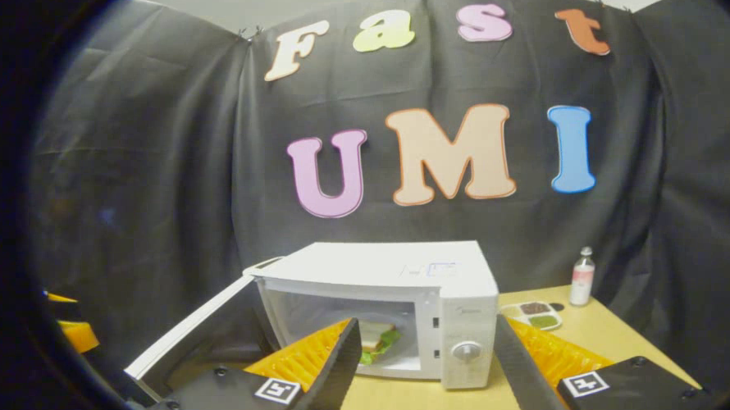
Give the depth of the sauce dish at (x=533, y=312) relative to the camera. 53.9 cm
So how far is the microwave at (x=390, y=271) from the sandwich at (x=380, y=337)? 17.8 cm
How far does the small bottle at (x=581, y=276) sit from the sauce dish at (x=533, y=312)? 18.3 cm
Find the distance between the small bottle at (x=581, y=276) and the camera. 50.6 cm
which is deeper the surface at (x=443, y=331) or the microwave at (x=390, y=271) The microwave at (x=390, y=271)
